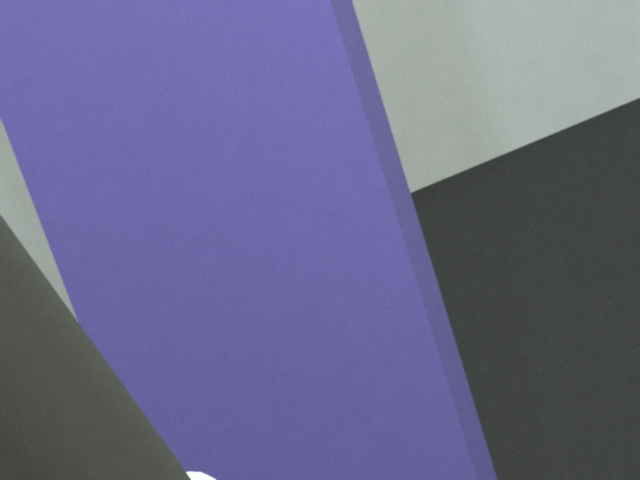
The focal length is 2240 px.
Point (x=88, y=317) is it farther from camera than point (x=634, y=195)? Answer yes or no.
No
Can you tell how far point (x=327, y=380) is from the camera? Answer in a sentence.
The z-distance from the camera to point (x=327, y=380) is 5.4 feet.
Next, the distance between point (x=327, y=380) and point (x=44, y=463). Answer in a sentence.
Point (x=327, y=380) and point (x=44, y=463) sit about 3.5 feet from each other.
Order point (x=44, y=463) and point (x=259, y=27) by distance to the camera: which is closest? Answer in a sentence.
In the comparison between point (x=44, y=463) and point (x=259, y=27), the closer to the camera is point (x=44, y=463).
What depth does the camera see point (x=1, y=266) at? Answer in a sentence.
Along the camera's viewing axis, point (x=1, y=266) is 1.8 feet out.
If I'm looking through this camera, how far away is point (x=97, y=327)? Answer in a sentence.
Point (x=97, y=327) lies at roughly 5.5 feet from the camera.
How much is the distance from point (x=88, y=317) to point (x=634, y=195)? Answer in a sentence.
The distance from point (x=88, y=317) to point (x=634, y=195) is 4.1 feet.
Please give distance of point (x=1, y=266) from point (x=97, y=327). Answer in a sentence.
distance from point (x=1, y=266) to point (x=97, y=327) is roughly 3.7 feet
